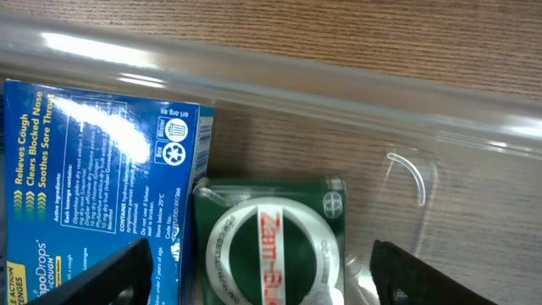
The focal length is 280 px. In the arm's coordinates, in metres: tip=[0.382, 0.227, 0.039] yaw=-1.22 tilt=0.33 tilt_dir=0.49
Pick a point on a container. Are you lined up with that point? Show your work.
Container: at (429, 145)
Going straight down, the gripper lands at: (269, 236)
Offset right in the image ≈ 0.078 m
Offset up in the image ≈ 0.034 m
Image right, in the arm's axes = (cos(yaw), sin(yaw)) = (cos(-1.22), sin(-1.22)) = (0.344, -0.939)
Image up, in the arm's axes = (-sin(yaw), cos(yaw)) = (0.939, 0.344)
Move = offset right × image right + offset up × image up = 0.078 × (0.344, -0.939) + 0.034 × (0.939, 0.344) = (0.059, -0.062) m
Goal = tip + move = (0.382, 0.227) + (0.059, -0.062) = (0.441, 0.165) m
Length of the move = √(0.059² + (-0.062)²) = 0.086 m
Lined up (within 0.02 m)? 0.086 ≥ 0.02, so no
